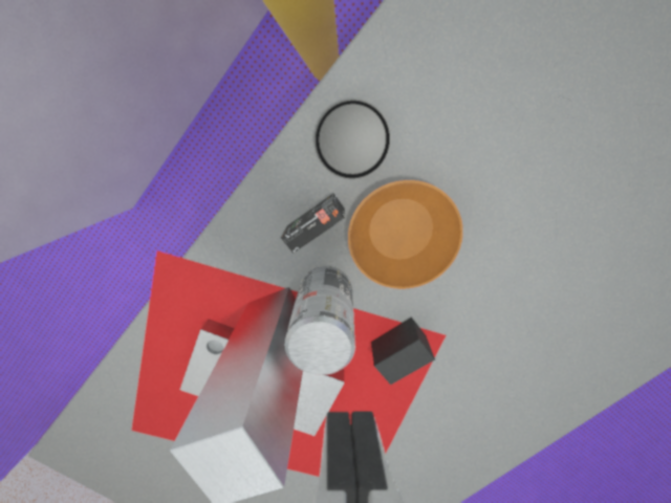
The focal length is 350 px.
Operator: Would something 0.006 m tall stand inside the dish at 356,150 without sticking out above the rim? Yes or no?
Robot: Yes.
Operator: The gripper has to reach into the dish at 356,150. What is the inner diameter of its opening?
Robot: Approx. 0.077 m.
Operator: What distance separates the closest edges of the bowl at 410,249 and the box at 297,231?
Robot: Approx. 0.008 m.
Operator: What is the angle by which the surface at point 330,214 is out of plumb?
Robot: Approx. 90 deg.
